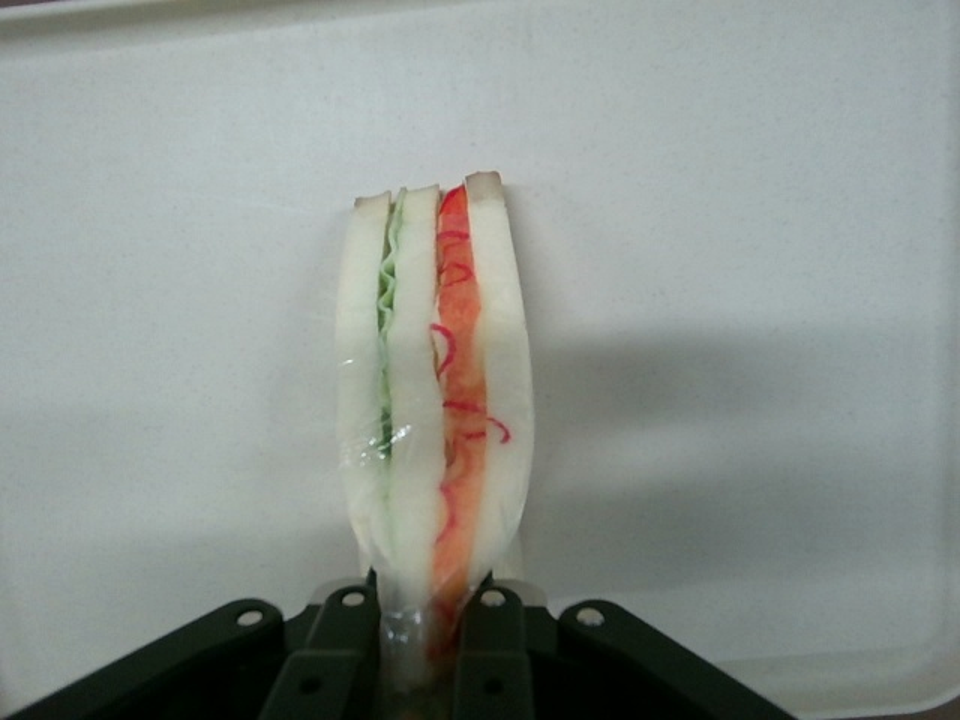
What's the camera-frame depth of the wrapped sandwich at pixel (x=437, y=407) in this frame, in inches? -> 5.2
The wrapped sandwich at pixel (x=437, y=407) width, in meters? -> 0.045
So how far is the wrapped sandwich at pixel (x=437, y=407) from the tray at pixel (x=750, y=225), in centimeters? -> 12.8
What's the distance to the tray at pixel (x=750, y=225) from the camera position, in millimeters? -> 192
